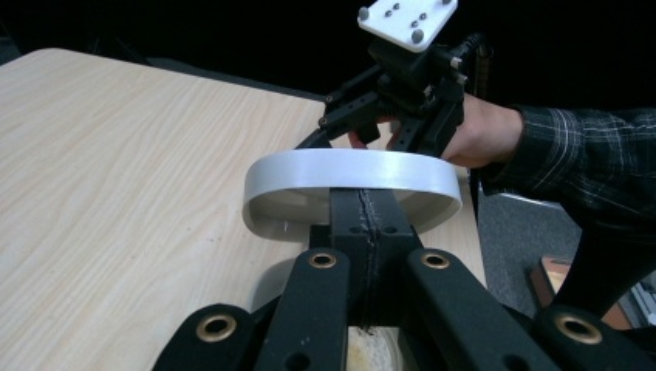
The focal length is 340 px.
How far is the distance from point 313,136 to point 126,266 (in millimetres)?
173

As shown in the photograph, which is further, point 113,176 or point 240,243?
point 113,176

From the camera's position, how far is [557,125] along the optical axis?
0.286m

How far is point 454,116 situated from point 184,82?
37.0cm

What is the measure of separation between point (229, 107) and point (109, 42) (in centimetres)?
126.9

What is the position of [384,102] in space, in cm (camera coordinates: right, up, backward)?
(4.2, 6.1, -24.9)

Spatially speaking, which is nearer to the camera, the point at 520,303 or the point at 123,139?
the point at 123,139

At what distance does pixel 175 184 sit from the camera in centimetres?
31.8

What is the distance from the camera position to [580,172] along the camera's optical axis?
29.6cm

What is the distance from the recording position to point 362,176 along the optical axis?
11.6 centimetres

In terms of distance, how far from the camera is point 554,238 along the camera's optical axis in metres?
1.200

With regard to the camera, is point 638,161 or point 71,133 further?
point 71,133

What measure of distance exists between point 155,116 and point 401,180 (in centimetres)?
36.3

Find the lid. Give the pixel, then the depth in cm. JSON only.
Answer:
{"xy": [351, 175], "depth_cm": 11.6}

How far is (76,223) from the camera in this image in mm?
275

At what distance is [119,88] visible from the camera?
0.424 m

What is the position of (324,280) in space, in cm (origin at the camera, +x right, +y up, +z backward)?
(-0.1, -1.9, -6.7)

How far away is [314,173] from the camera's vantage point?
11.9 cm
